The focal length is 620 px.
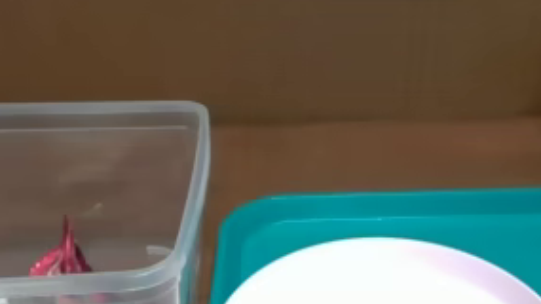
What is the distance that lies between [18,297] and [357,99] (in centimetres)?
42.6

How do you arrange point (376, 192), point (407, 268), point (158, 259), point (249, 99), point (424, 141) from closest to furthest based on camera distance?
point (407, 268), point (158, 259), point (376, 192), point (424, 141), point (249, 99)

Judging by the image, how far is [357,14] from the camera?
0.572 m

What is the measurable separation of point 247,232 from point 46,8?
11.39 inches

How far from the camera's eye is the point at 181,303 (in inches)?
10.31

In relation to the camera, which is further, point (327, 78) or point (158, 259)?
point (327, 78)

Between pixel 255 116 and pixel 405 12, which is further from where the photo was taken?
pixel 255 116

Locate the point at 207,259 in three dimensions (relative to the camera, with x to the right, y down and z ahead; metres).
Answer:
(-0.040, 0.071, 0.409)

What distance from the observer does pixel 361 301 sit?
1.154 feet

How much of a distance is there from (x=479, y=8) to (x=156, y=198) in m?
0.354

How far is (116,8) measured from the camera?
0.569 metres

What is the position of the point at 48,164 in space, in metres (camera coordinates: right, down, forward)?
(-0.137, 0.009, 0.402)

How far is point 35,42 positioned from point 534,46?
1.526 feet

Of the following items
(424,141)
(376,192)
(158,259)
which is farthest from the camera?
(424,141)

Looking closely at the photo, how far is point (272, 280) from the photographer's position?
34.9 centimetres

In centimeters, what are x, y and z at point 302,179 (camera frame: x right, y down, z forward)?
(2.8, 2.3, 51.0)

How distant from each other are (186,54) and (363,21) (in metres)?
0.165

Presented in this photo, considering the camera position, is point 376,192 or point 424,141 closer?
point 376,192

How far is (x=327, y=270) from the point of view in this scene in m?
0.363

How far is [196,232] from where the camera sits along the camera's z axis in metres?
0.288

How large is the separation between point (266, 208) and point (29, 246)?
0.524 feet

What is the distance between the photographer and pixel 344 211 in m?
0.443

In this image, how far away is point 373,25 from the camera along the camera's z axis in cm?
57.6
